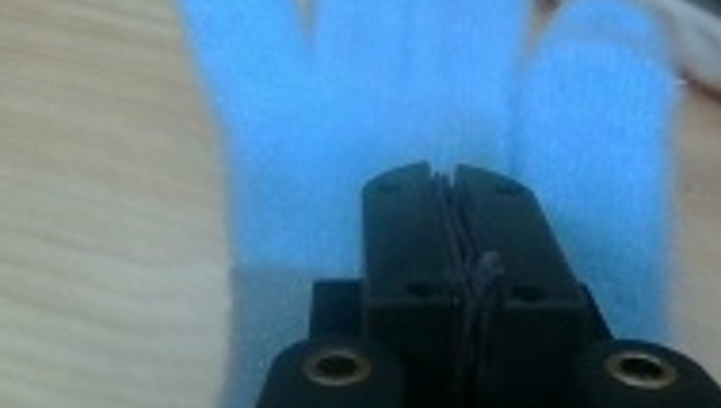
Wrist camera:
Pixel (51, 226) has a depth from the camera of 9 in.
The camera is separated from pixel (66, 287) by 8 in.
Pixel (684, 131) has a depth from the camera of 8 in.
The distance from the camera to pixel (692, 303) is 7 in.
